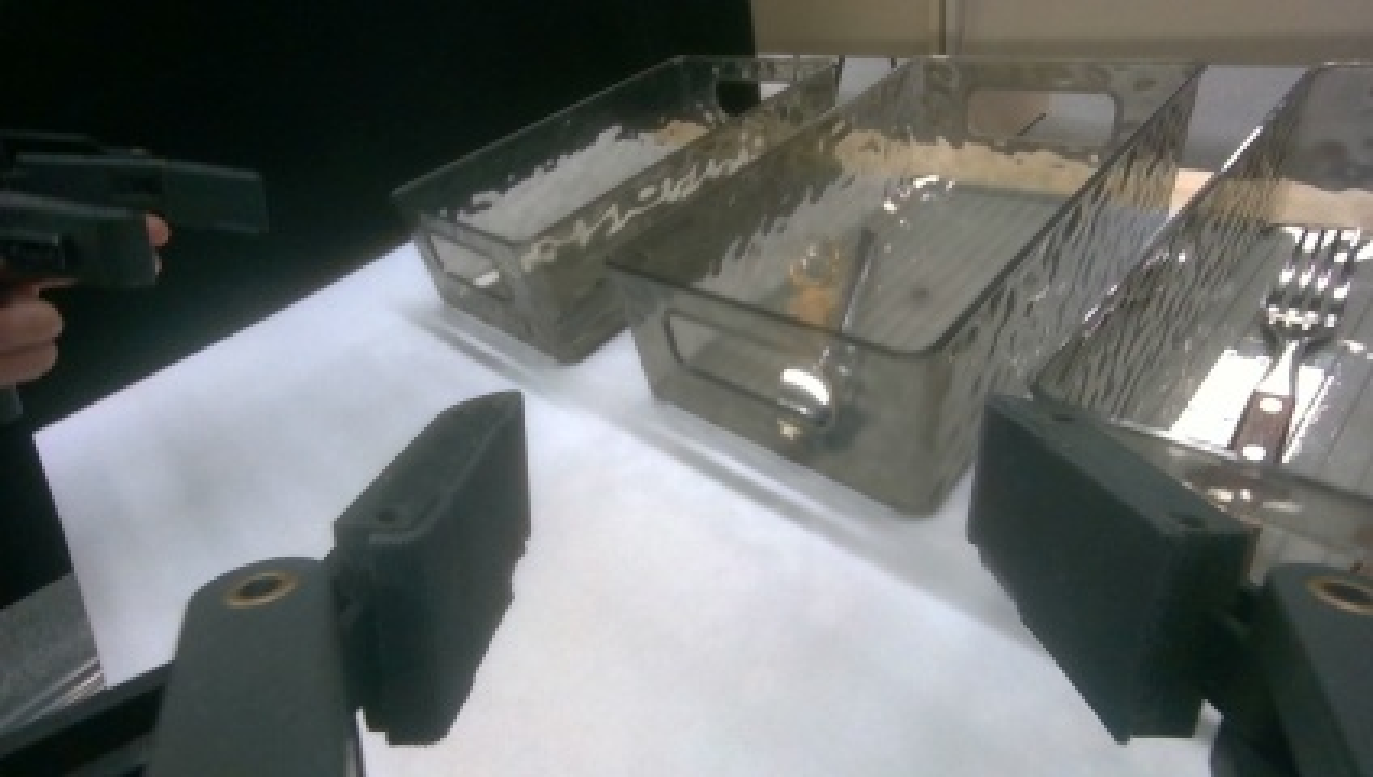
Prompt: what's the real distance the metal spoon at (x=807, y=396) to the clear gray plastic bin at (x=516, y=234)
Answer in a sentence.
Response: The distance is about 12 inches.

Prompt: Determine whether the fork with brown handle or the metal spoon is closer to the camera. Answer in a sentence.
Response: The metal spoon sits closer.

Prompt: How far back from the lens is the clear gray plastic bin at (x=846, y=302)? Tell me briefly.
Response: 14 inches.

